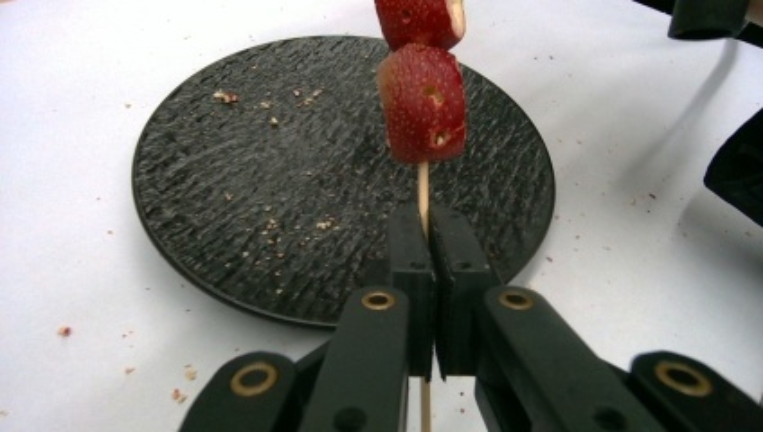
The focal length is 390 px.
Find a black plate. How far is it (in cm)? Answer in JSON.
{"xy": [265, 198], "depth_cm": 18.8}
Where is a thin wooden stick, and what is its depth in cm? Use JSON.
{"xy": [425, 216], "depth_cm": 10.3}
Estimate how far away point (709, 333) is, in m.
0.18
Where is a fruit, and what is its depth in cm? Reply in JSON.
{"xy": [420, 81], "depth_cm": 8.9}
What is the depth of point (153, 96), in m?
0.24
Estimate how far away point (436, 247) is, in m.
0.09
